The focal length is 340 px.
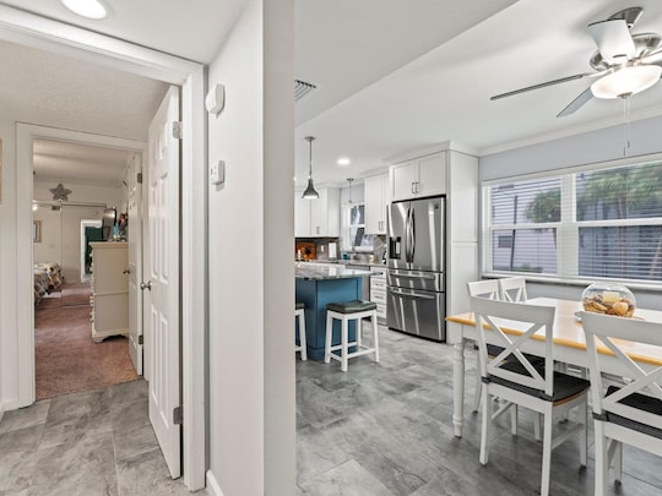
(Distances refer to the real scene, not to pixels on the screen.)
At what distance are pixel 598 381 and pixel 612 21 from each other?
5.42 feet

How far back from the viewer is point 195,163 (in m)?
1.71

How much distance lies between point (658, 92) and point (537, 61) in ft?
4.43

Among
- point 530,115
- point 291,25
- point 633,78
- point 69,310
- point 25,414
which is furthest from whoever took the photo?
point 69,310

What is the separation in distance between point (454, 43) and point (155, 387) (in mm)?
2822

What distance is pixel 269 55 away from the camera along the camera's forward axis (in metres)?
1.14

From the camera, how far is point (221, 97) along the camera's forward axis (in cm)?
148

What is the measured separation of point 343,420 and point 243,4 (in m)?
2.43

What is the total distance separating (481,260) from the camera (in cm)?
446

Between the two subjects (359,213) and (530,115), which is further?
(359,213)

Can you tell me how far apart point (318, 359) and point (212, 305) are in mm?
2274

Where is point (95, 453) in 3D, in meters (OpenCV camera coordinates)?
(-1.40, 1.22, 2.00)

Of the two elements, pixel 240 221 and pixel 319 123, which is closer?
pixel 240 221

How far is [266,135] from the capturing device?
114cm

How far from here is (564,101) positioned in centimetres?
291

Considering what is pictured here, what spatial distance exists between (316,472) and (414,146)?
3.74 metres

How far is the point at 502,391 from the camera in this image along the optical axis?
1886 mm

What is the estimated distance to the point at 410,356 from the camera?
147 inches

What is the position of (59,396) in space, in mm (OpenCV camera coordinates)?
(-2188, 1196, 2730)

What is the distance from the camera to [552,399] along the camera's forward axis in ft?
5.50

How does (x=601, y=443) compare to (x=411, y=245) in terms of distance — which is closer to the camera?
(x=601, y=443)

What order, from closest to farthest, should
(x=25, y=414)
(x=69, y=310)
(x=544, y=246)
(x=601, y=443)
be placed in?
(x=601, y=443)
(x=25, y=414)
(x=544, y=246)
(x=69, y=310)

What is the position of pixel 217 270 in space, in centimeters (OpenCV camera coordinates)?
(-52, 10, 157)
